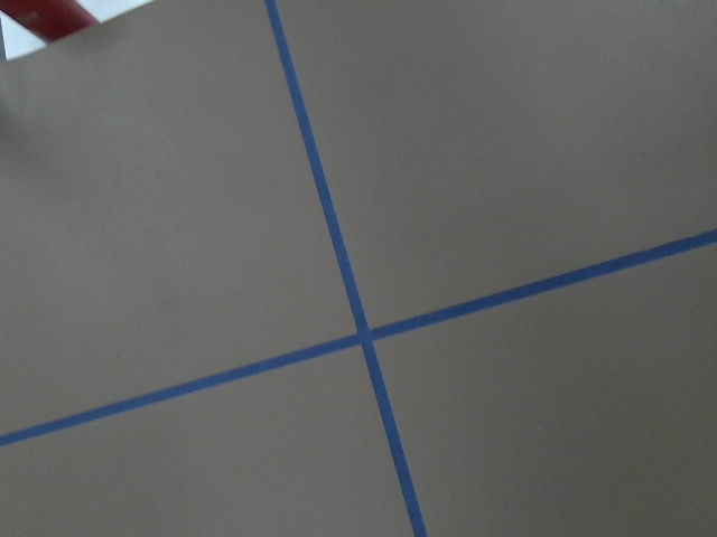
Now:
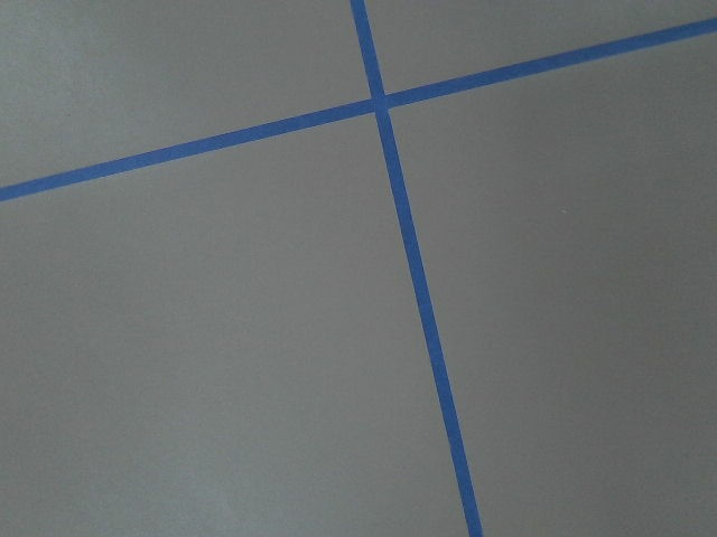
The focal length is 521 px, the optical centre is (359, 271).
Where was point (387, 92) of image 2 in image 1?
[370, 327]
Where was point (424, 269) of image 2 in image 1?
[412, 485]
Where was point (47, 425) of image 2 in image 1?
out of view
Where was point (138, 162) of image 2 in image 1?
[171, 393]
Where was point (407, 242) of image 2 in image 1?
[395, 460]
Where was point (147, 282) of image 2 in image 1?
[177, 497]
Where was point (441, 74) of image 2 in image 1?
[416, 310]
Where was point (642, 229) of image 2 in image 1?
[614, 446]
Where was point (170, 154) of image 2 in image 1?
[196, 386]
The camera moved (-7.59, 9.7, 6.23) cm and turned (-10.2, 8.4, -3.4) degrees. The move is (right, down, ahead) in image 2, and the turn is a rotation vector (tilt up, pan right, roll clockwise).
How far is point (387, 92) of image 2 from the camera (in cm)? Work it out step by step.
Same point in image 1: (370, 327)
Lens distortion: small
Corrected for the turn = (370, 327) rotated by (10.2, -8.4, 3.4) degrees = (293, 232)
Shift in y = 232 - 92 = 140 px
Pixels from centre = 232 - 271 = -39 px
Depth = (focal length * move down - pixels from centre * move ahead) / shift = (521 * 9.7 - (-39) * 6.23) / 140 = (5053.7 - (-242.97)) / 140 = 5296.67 / 140 = 37.8 cm
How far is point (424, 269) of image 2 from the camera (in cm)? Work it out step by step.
Same point in image 1: (412, 485)
Lens distortion: small
Corrected for the turn = (412, 485) rotated by (10.2, -8.4, 3.4) degrees = (325, 383)
Shift in y = 383 - 269 = 114 px
Pixels from centre = 383 - 271 = 112 px
Depth = (focal length * move down - pixels from centre * move ahead) / shift = (521 * 9.7 - 112 * 6.23) / 114 = (5053.7 - 697.76) / 114 = 4355.94 / 114 = 38.2 cm
